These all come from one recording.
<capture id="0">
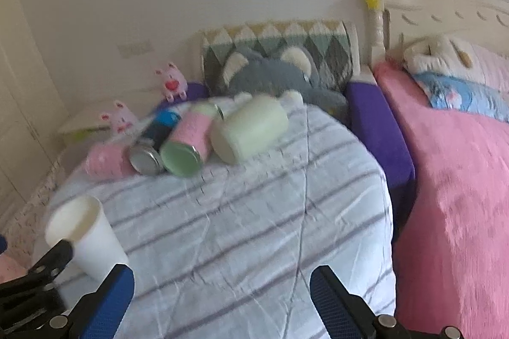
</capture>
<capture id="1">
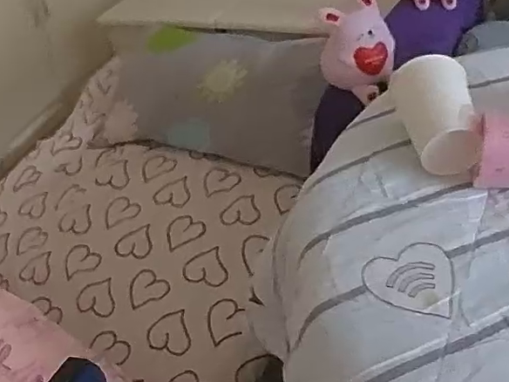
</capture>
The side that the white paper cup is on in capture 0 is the left.
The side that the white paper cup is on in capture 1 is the right.
